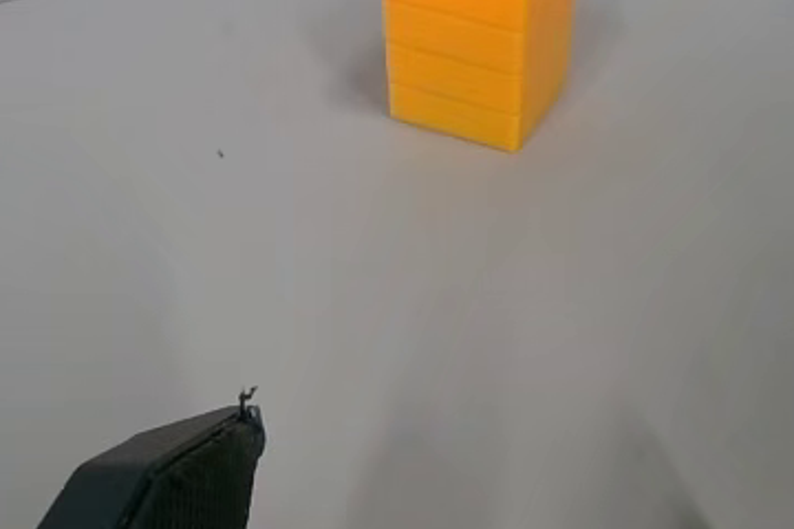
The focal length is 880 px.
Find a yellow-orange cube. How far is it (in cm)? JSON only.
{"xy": [481, 9], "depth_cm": 16.7}
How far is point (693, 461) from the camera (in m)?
0.141
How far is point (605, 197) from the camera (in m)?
0.186
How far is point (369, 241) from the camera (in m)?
0.174
